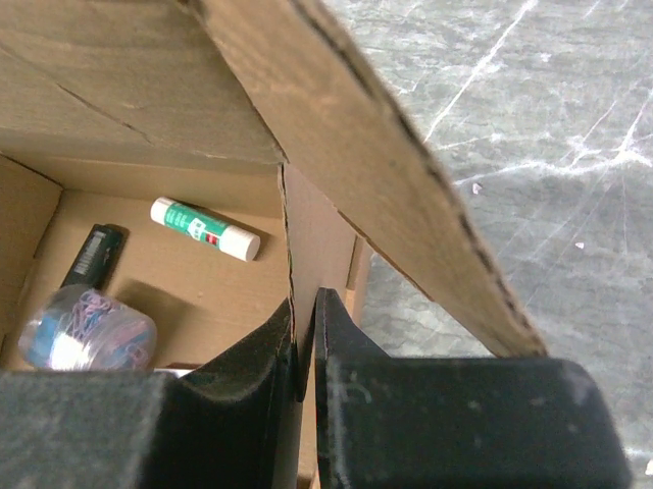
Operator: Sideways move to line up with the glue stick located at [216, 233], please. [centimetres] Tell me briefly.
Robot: Should be 7.3 cm to the left.
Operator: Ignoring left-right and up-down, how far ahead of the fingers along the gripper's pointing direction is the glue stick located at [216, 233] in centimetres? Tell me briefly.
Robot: 11.8 cm in the pointing direction.
